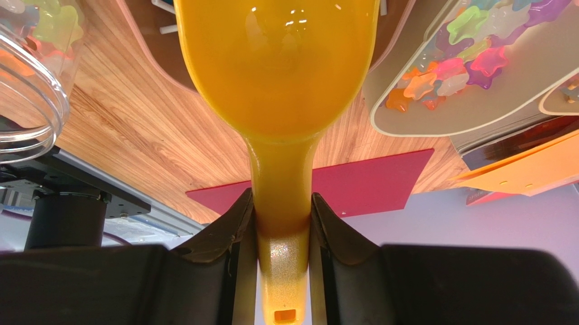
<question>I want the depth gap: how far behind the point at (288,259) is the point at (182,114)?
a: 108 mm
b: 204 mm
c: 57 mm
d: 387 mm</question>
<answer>a</answer>
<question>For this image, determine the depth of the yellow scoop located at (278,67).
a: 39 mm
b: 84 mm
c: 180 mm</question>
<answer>b</answer>
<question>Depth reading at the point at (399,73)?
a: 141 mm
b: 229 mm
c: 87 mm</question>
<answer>a</answer>
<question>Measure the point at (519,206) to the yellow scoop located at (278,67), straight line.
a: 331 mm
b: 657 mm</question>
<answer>b</answer>
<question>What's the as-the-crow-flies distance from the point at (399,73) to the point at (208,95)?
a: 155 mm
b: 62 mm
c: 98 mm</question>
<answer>c</answer>
